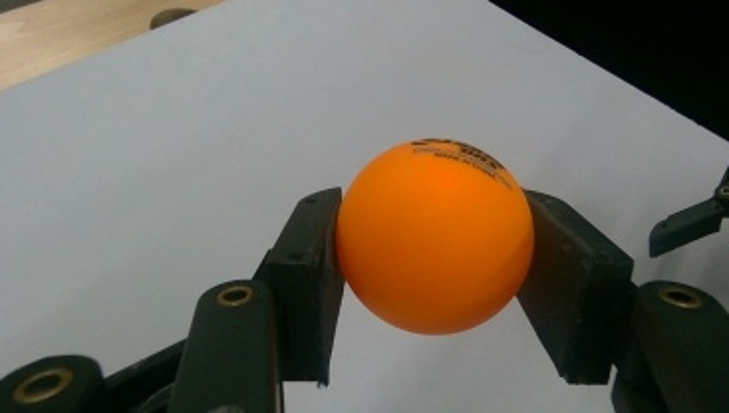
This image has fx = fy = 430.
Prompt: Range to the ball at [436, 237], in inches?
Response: It's about 3.2 inches away.

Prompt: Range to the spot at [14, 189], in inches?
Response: It's about 9.6 inches away.

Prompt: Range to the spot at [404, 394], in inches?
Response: It's about 8.4 inches away.

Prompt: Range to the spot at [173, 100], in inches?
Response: It's about 11.7 inches away.

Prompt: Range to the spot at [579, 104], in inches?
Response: It's about 14.6 inches away.

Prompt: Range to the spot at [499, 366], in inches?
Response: It's about 9.0 inches away.

